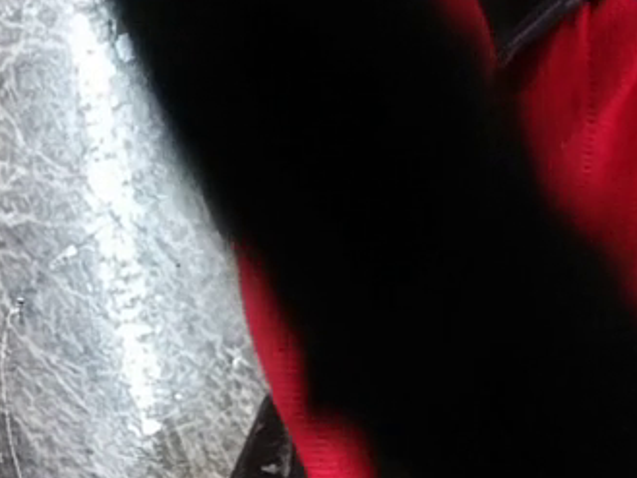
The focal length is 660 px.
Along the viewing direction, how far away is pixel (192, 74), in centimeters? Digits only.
10.1
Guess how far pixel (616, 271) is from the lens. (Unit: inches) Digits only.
3.6
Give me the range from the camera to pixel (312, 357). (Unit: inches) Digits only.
3.6
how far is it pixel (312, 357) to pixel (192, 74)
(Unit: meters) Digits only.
0.048
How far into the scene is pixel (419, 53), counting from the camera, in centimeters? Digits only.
9.2
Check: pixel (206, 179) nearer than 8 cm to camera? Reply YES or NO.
NO
